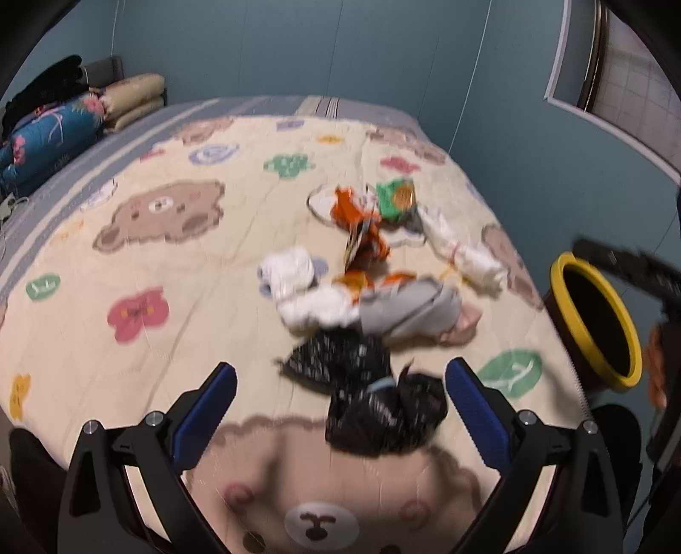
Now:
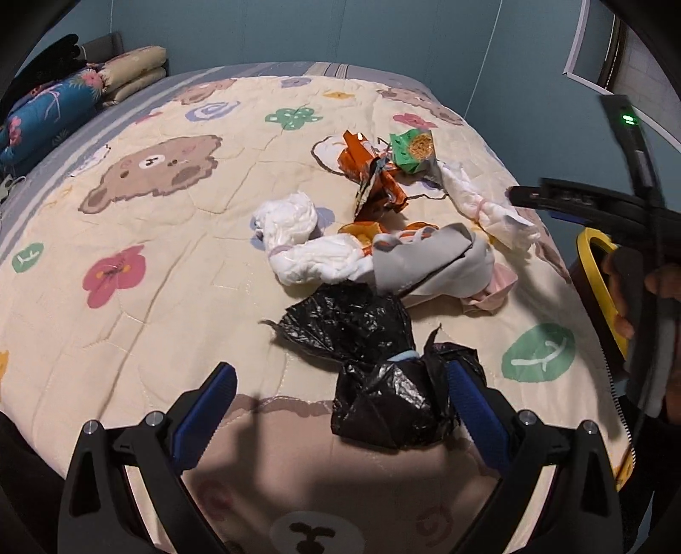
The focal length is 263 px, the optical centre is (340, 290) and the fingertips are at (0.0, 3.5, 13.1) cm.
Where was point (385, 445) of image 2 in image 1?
[367, 452]
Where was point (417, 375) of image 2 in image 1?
[392, 399]
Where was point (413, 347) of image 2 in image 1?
[391, 375]
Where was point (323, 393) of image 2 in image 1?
[322, 413]
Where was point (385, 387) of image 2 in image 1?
[365, 407]
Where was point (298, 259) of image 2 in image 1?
[300, 309]
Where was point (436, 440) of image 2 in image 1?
[406, 448]
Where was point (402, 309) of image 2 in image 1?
[380, 349]
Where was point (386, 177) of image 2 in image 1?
[372, 232]
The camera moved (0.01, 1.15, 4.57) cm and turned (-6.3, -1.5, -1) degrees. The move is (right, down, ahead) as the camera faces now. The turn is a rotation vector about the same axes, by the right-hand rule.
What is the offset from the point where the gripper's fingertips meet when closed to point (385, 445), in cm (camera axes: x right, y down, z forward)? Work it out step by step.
Same point in image 1: (367, 452)
Lens distortion: too large to triangulate
Estimated depth ≈ 11.2 cm
Right of the camera ≈ 2.2 cm
Down from the camera ≈ 7.7 cm
Offset = (right, down, depth) − fingertips = (2.2, 7.7, 11.2) − (0.0, 3.5, 13.1) = (2.2, 4.2, -1.9) cm
Is that point where the fingertips would close? no
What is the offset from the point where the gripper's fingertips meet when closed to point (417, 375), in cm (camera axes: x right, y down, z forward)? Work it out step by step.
Same point in image 1: (392, 399)
Lens distortion: small
Without the rotation = (392, 399) rotated by (6.3, 1.5, 1) degrees = (395, 368)
Shift in x = 395 − 417 = -22 px
Pixels from centre = 395 − 340 = 55 px
Depth = (focal length × move right − pixels from centre × move ahead) / shift = (263 × 0.01 − 55 × 4.57) / (-22) = (2.63 − 251.35) / (-22) = -248.72 / (-22) = 11.3 cm
Right of the camera ≈ 3.5 cm
Down from the camera ≈ 4.0 cm
Offset = (right, down, depth) − fingertips = (3.5, 4.0, 11.3) − (0.0, 3.5, 13.1) = (3.5, 0.5, -1.8) cm
Is that point where the fingertips would close? maybe
